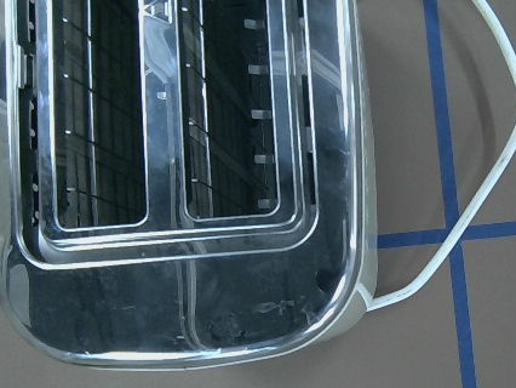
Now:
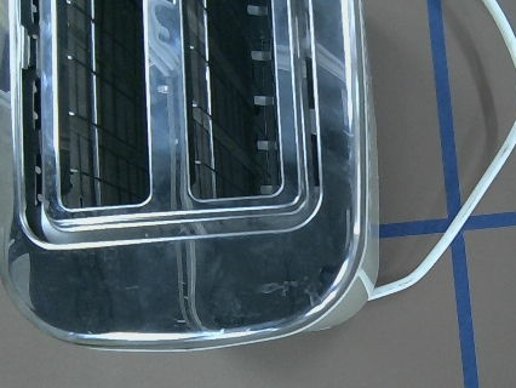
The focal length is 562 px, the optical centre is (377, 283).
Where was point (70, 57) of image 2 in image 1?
[67, 75]
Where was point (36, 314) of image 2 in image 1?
[34, 334]
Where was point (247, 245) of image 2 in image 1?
[244, 264]
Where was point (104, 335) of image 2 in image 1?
[102, 355]
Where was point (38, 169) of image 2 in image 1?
[35, 186]
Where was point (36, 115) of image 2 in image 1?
[33, 133]
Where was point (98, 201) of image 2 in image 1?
[95, 220]
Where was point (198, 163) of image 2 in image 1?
[194, 181]
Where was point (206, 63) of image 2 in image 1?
[203, 80]
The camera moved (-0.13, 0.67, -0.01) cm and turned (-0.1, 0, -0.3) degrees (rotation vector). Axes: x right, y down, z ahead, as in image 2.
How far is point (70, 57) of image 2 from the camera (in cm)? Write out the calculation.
Same point in image 1: (67, 75)
Lens distortion: small
Without the rotation = (67, 75) rotated by (0.1, 0, 0.3) degrees = (68, 72)
Disparity in y = 72 - 57 = 15 px
Pixels from centre = 72 - 283 = -211 px
Depth = (focal length × move down - pixels from centre × move ahead) / disparity = (562 × 0.67 - (-211) × (-0.01)) / 15 = (376.54 - 2.11) / 15 = 374.43 / 15 = 25.0 cm
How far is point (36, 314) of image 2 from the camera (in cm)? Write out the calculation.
Same point in image 1: (34, 334)
Lens distortion: small
Without the rotation = (34, 334) rotated by (0.1, 0, 0.3) degrees = (34, 331)
Disparity in y = 331 - 314 = 17 px
Pixels from centre = 331 - 283 = 48 px
Depth = (focal length × move down - pixels from centre × move ahead) / disparity = (562 × 0.67 - 48 × (-0.01)) / 17 = (376.54 - (-0.48)) / 17 = 377.02 / 17 = 22.2 cm
